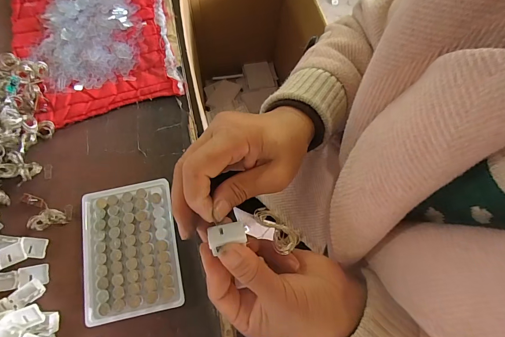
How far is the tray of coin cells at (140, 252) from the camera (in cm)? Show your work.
Edge pixels: (133, 184), (133, 317)
Physical size ≈ 13.8 cm
Size in pixels = 317 - 184 = 133 px
Focal length ≈ 300 px
Depth = focal length * physical size / size in pixels = 300 * 13.8 / 133 = 31.1 cm
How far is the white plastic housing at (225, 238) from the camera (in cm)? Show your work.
Edge pixels: (208, 245), (245, 229)
Physical size ≈ 2.9 cm
Size in pixels = sqrt((245 - 208)^2 + (245 - 229)^2) = 40 px
Depth = focal length * physical size / size in pixels = 300 * 2.9 / 40 = 21.8 cm
